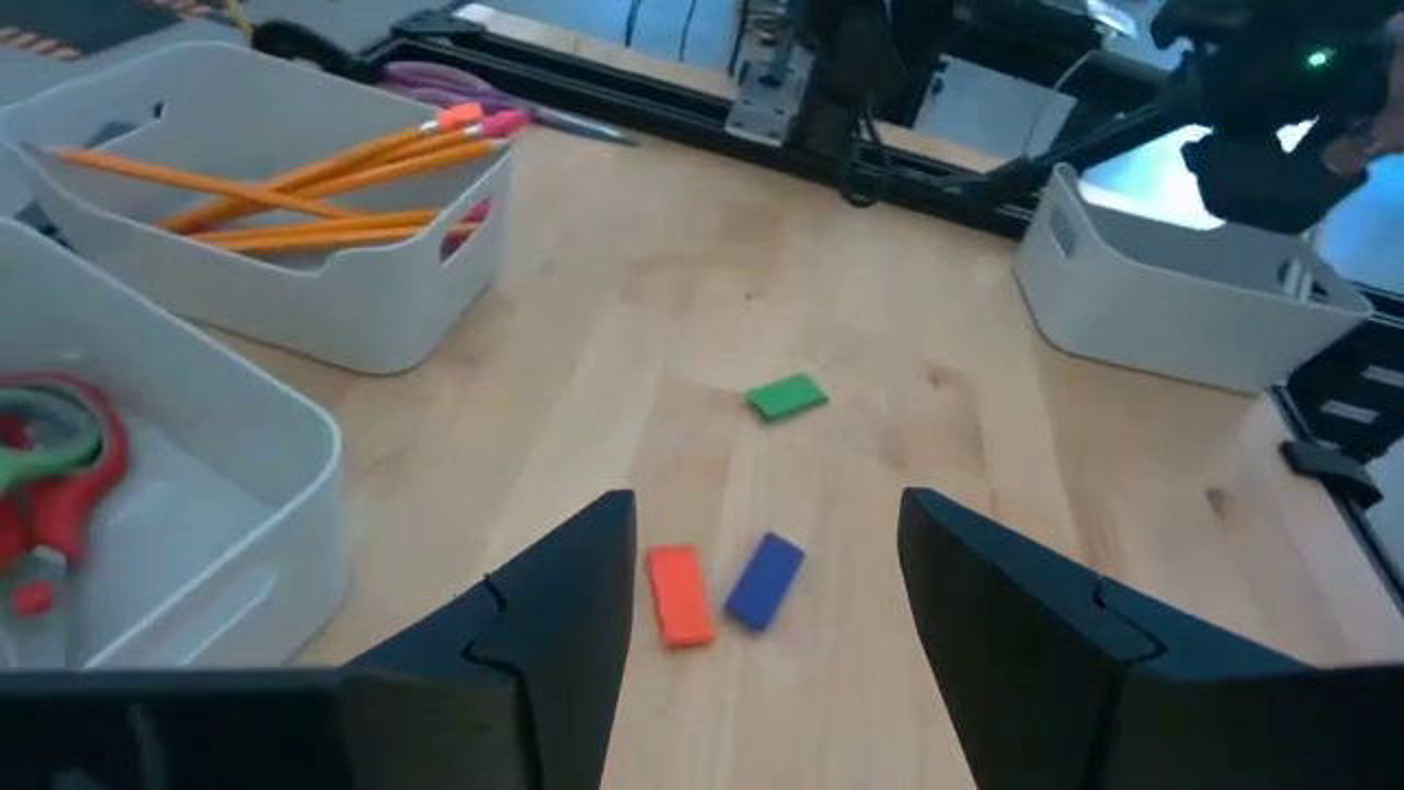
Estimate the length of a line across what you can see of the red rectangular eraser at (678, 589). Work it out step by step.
True size ~ 4.5 cm
Opposite edges: (668, 546), (692, 646)
Size in the image = sqrt((692 - 668)**2 + (646 - 546)**2) = 103 px
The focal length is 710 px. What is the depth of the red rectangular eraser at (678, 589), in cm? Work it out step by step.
Depth = focal length * true size / size in the image = 710 * 4.5 / 103 = 31.0 cm
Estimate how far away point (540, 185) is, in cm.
51.3
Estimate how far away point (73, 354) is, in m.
0.290
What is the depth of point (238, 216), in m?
0.385
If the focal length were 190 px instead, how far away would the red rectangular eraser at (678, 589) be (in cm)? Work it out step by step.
Depth = focal length * true size / size in the image = 190 * 4.5 / 103 = 8.3 cm
